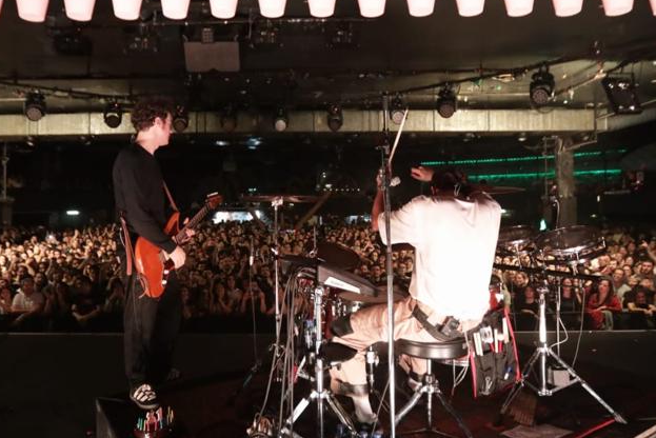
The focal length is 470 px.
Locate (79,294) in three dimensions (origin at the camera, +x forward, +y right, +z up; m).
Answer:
(7.27, -3.87, -1.16)

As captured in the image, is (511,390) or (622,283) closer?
(511,390)

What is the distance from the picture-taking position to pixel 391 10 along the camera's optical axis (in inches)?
222

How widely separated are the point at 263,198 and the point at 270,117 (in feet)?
27.5

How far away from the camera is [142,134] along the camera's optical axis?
3177mm

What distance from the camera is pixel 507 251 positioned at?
12.1 ft

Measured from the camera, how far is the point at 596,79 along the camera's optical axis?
28.6 ft

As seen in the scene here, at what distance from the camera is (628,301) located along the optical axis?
24.2 ft

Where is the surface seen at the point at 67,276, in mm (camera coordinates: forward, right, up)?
(8031, -4487, -976)

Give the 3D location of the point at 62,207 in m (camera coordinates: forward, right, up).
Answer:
(17.83, -10.25, 0.45)

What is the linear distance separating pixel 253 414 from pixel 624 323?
5916 millimetres

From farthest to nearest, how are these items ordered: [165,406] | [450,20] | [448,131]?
[448,131], [450,20], [165,406]

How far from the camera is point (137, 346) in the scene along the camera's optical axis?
3218 millimetres

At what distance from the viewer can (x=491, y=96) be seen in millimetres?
10338

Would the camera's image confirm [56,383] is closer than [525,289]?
Yes

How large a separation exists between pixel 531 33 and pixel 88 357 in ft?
23.6

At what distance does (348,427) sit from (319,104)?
859 cm

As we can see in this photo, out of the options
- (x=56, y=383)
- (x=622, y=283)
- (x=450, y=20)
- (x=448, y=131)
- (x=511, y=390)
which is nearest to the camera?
(x=511, y=390)

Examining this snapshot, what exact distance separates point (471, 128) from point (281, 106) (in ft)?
14.5

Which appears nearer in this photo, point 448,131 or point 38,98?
point 38,98

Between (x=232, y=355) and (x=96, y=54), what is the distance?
5.07 metres

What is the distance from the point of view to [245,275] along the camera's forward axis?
330 inches

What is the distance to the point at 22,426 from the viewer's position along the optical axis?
3.90 m
